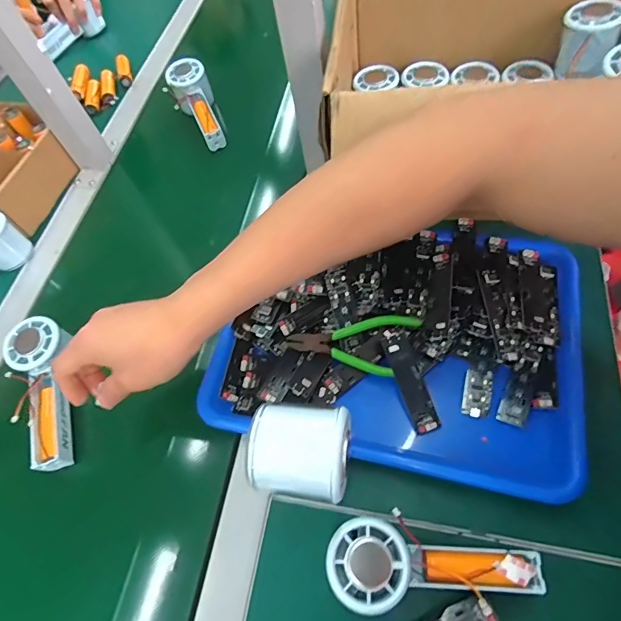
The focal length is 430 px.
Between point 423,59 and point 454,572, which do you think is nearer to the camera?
point 454,572

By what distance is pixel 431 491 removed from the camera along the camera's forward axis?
1.240 feet

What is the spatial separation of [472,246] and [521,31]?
27.4cm

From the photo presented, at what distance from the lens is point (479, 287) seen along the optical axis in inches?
16.46

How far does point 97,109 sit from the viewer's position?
715 millimetres

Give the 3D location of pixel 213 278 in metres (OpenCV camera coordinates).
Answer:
(-0.074, -0.024, 0.330)

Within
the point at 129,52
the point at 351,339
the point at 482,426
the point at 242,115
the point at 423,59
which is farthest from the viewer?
the point at 242,115

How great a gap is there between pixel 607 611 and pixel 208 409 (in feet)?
1.139

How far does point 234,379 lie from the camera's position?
0.430m

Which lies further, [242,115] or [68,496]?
[242,115]

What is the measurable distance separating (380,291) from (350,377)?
0.092 metres

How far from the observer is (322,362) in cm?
42.2

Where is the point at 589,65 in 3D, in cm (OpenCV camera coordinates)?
(30.8, -27.1, 47.6)

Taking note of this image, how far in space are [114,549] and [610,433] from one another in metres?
1.042

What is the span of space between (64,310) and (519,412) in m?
0.671

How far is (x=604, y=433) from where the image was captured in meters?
0.365

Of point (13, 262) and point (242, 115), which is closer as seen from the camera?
point (13, 262)

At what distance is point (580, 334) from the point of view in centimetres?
39.2

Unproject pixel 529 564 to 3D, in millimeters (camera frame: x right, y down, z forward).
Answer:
(156, 181, 308)

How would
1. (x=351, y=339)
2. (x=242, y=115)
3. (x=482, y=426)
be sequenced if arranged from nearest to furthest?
(x=482, y=426)
(x=351, y=339)
(x=242, y=115)

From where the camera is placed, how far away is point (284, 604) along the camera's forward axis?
34.3cm

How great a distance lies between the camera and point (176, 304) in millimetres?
332

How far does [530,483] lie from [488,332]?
13.2 cm
